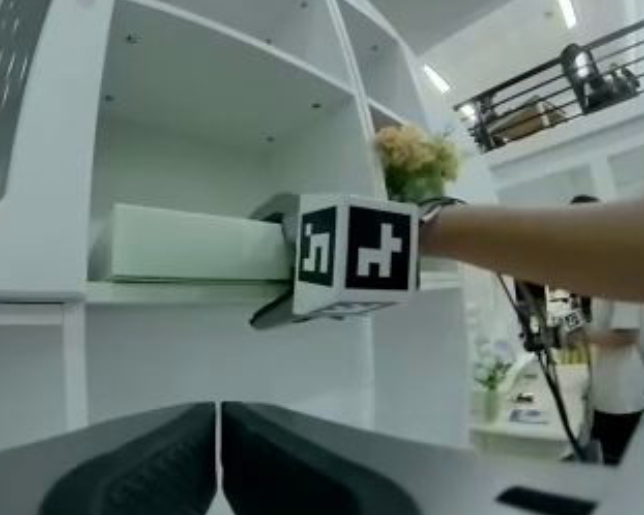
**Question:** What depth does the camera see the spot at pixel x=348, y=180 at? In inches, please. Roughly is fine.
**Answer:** Roughly 20 in.

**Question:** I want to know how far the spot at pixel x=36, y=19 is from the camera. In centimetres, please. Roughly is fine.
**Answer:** Roughly 15 cm.

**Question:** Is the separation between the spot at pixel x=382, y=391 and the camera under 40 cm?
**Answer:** No.

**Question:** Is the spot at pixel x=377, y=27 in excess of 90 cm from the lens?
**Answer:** No.

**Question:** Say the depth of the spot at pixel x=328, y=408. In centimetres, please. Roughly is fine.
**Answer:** Roughly 68 cm.

